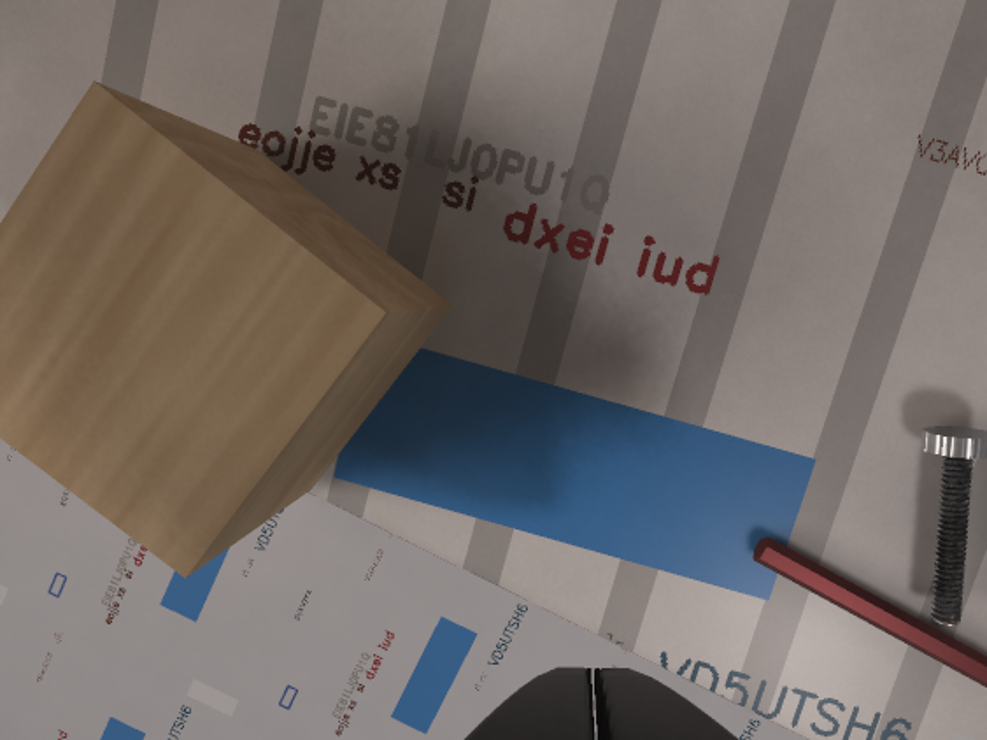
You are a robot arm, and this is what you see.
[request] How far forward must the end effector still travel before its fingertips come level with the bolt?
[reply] In the pointing direction, the distance still to close between the jaws and the bolt is 0.028 metres.
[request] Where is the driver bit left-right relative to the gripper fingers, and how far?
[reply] The lateral offset of the driver bit from the gripper fingertips is 0.073 metres to the right.
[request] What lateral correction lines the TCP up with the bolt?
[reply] Relative to the jaws, the side-to-side position of the bolt is 0.076 metres to the right.
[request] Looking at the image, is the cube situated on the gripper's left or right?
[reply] Aligning the TCP with the cube requires a shift to the left.
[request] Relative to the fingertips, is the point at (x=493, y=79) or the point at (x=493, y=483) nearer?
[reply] Relative to the fingertips, the closer of the point at (x=493, y=79) and the point at (x=493, y=483) is the point at (x=493, y=483).
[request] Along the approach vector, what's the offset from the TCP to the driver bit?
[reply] Only counting the approach direction, the driver bit is forward of the fingertip plane by 0.031 metres.
